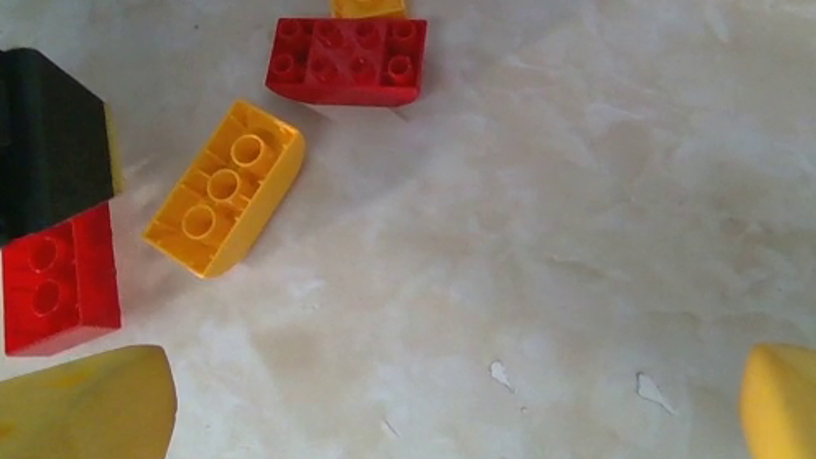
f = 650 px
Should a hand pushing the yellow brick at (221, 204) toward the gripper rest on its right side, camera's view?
no

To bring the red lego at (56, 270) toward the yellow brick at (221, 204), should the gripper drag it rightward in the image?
yes

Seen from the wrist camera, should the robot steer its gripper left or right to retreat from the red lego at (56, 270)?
right

